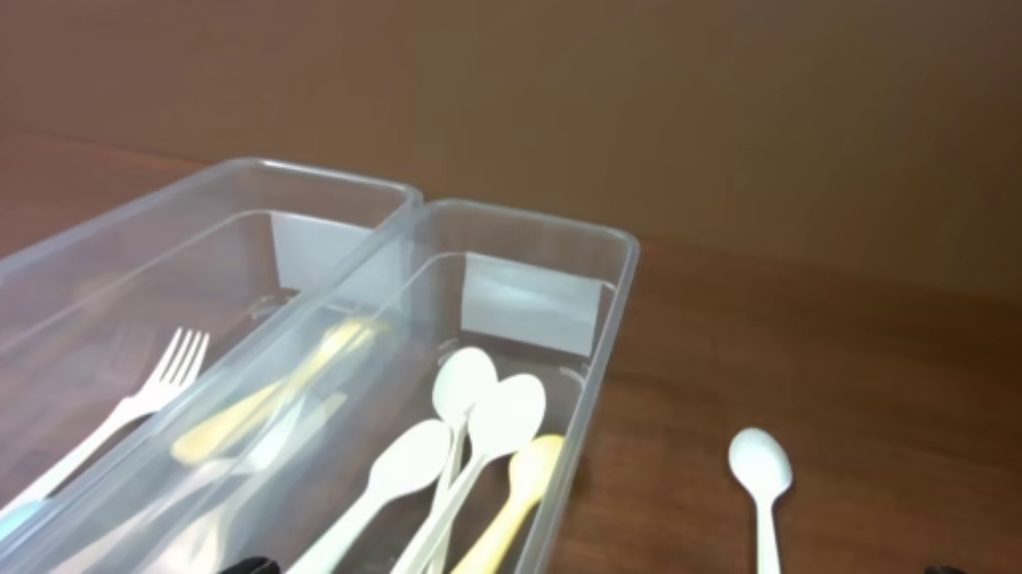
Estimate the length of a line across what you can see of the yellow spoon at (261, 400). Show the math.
Actual size ≈ 12.7 cm
Edges: (178, 460), (373, 321)
Apparent size = √((373 - 178)² + (460 - 321)²) = 239 px
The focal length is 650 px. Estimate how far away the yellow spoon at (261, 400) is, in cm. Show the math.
Depth = focal length × actual size / apparent size = 650 × 12.7 / 239 = 34.5 cm
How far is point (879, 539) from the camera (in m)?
0.35
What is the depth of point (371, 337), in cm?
39.5
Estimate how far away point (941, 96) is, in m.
0.53
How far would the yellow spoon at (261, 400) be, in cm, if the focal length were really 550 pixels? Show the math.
Depth = focal length × actual size / apparent size = 550 × 12.7 / 239 = 29.2 cm
